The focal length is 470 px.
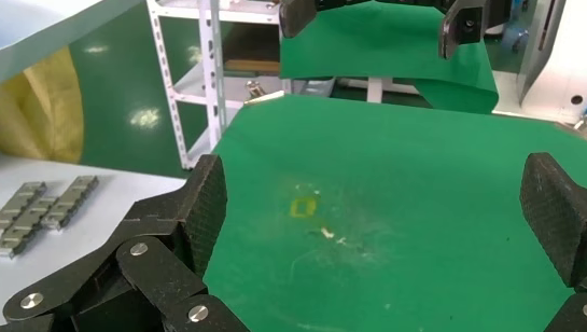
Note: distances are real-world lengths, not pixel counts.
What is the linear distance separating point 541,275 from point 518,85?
1708mm

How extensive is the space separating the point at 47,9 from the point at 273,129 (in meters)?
0.387

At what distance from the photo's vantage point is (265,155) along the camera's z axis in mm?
682

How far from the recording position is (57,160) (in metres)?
0.900

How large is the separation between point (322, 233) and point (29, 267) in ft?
1.353

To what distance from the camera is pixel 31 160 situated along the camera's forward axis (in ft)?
2.889

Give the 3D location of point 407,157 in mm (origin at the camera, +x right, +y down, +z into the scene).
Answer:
(169, -12, 678)

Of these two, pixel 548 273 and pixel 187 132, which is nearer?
pixel 548 273

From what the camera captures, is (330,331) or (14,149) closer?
(330,331)

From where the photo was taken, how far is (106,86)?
244.0cm

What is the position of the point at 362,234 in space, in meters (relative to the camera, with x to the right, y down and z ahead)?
(0.083, 0.081, 0.557)

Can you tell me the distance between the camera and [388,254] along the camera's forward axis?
0.529 metres

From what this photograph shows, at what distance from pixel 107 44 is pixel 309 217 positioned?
2667 millimetres

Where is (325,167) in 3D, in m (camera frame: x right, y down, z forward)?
(0.047, 0.002, 0.659)

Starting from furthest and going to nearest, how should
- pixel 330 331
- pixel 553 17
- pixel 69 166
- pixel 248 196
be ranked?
pixel 553 17
pixel 69 166
pixel 248 196
pixel 330 331

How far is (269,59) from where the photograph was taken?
1884 millimetres

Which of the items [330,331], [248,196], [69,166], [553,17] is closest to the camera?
[330,331]

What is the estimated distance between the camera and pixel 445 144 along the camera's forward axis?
0.705 m

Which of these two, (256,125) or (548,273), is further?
(256,125)

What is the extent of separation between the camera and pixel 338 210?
589 millimetres

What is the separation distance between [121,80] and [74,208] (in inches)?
74.36

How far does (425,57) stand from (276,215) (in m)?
0.933

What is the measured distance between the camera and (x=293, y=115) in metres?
0.771
